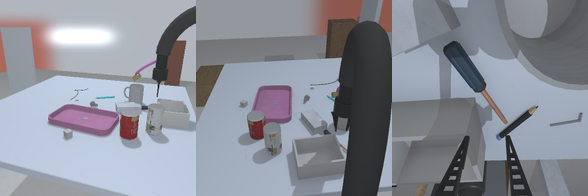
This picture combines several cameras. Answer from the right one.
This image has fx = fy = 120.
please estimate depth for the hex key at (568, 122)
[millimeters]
218 mm.

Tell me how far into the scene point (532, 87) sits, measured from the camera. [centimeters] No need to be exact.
18 cm.

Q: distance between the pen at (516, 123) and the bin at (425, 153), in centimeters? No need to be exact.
20 cm.

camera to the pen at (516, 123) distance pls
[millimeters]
217 mm.

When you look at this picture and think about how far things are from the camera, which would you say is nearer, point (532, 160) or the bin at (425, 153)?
The bin at (425, 153).

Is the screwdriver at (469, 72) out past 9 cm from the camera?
Yep.

